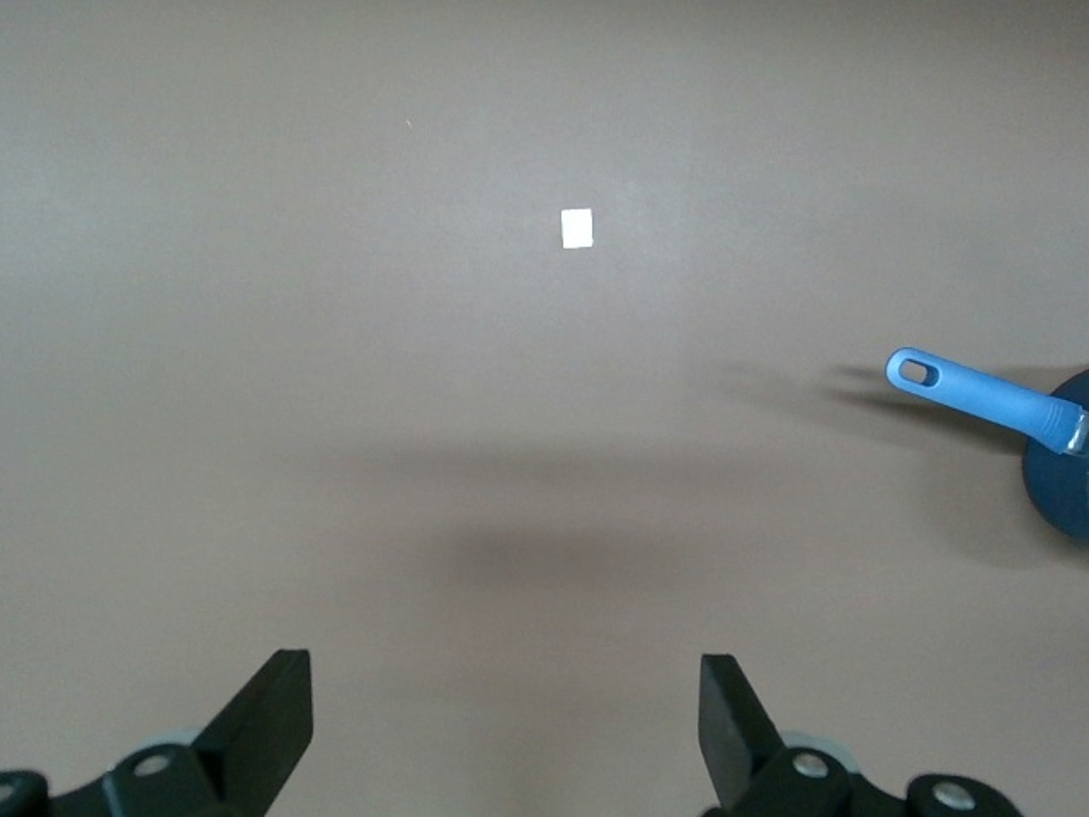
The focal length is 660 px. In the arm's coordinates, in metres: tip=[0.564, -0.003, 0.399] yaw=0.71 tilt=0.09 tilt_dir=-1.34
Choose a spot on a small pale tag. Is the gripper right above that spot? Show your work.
Small pale tag: pixel (577, 228)
Going straight down, the gripper lands at: (558, 407)
Gap right in the picture ≈ 0.019 m
Gap up in the picture ≈ 0.149 m
Picture right, in the arm's axes = (cos(yaw), sin(yaw)) = (cos(0.71), sin(0.71)) = (0.758, 0.652)
Picture up, in the arm's axes = (-sin(yaw), cos(yaw)) = (-0.652, 0.758)
Move = gap right * picture right + gap up * picture up = 0.019 * (0.758, 0.652) + 0.149 * (-0.652, 0.758) = (-0.083, 0.125) m
Target = tip + move = (0.564, -0.003) + (-0.083, 0.125) = (0.481, 0.122) m
Length of the move = sqrt((-0.083)^2 + 0.125^2) = 0.150 m
Lined up (within 0.02 m)? 0.150 >= 0.02, so no
